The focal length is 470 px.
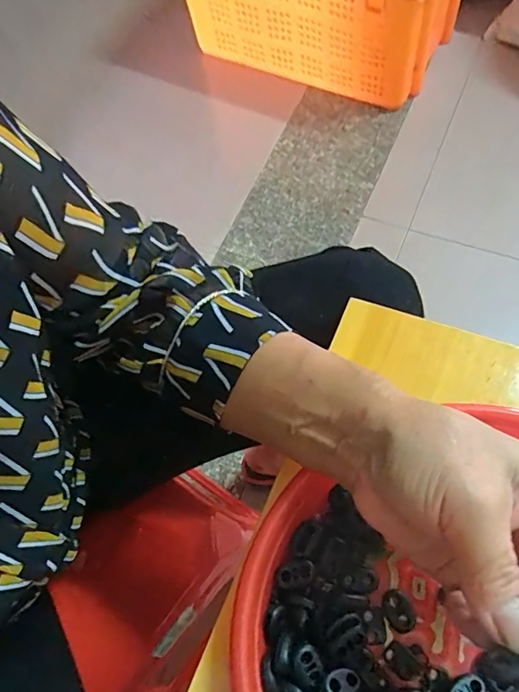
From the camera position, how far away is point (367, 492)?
184 millimetres

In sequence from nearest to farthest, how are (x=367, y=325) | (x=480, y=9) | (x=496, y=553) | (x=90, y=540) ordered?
(x=496, y=553)
(x=367, y=325)
(x=90, y=540)
(x=480, y=9)

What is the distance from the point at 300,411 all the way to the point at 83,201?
0.15 meters

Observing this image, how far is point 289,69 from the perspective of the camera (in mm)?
1267

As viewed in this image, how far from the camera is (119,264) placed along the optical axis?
11.00 inches

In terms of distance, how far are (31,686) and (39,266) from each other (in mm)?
326

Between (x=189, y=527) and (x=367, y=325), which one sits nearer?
(x=367, y=325)

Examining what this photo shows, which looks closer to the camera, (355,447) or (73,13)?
(355,447)

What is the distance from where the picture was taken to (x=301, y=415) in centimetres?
22.1

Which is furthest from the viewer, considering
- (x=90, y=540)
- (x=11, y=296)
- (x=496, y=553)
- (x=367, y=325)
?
(x=90, y=540)

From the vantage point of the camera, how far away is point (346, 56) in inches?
45.40

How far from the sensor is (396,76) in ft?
3.72

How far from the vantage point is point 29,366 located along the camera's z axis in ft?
0.80

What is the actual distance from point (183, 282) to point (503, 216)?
6.224 feet

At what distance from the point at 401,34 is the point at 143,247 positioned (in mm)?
989

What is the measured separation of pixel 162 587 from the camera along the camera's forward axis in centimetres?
43.1

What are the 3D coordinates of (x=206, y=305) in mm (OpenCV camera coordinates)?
(-26, -15, 272)

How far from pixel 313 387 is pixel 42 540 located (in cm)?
17.3

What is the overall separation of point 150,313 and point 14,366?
74 millimetres

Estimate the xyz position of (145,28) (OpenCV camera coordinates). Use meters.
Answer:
(-0.304, -0.871, 1.634)

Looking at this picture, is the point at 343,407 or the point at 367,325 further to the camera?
the point at 367,325

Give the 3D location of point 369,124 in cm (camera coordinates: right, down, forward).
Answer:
(27.1, -48.1, 118.3)

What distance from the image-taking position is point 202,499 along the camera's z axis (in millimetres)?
485
